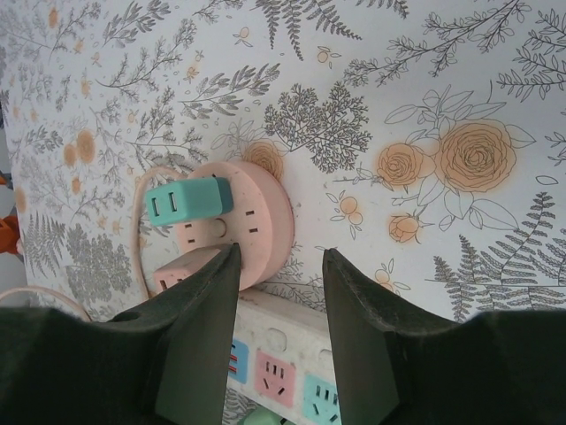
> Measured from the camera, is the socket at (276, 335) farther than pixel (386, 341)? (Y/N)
Y
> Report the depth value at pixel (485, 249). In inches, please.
about 7.7 inches
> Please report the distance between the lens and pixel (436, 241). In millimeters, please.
about 209 millimeters
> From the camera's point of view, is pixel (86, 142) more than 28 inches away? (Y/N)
N
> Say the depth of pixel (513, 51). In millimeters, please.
about 178 millimeters
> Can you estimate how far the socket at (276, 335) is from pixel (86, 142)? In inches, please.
about 13.0 inches
